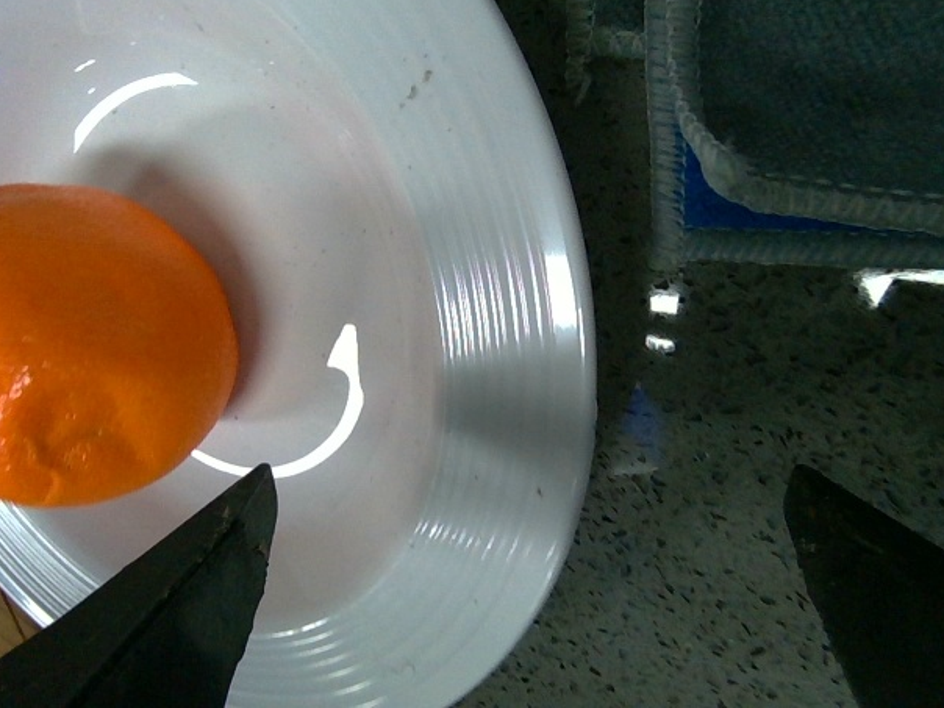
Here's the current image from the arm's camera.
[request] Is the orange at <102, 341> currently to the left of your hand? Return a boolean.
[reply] true
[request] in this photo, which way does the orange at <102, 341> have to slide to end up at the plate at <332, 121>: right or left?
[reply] right
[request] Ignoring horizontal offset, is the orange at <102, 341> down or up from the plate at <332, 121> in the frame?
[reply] down
